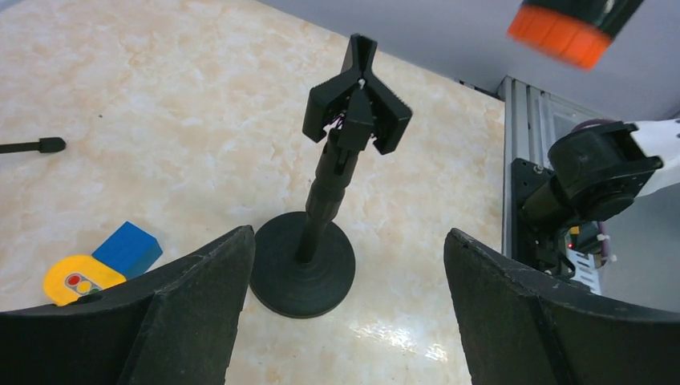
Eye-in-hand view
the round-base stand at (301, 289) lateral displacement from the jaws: 4.2cm to the left
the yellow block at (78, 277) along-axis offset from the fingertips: 4.2cm
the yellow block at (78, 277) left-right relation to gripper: left
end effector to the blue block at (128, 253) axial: 6.6cm
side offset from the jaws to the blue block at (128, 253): 18.3cm to the left
